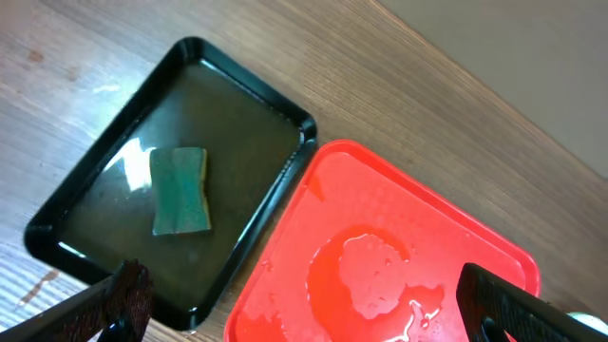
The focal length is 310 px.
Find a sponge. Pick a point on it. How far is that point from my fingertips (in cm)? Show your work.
Where the fingertips would meet: at (302, 280), depth ≈ 9.5 cm
Sponge: at (180, 190), depth ≈ 32.8 cm
Forward = object depth - fingertip depth = 32.8 - 9.5 = 23.3 cm
Right of the fingertips ≈ -13.2 cm
Down from the fingertips ≈ -1.4 cm
Distance = √(forward² + right² + down²) = √(23.3² + (-13.2)² + (-1.4)²) = 26.8 cm
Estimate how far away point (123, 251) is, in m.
0.325
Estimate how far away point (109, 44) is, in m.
0.349
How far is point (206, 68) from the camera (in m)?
0.371
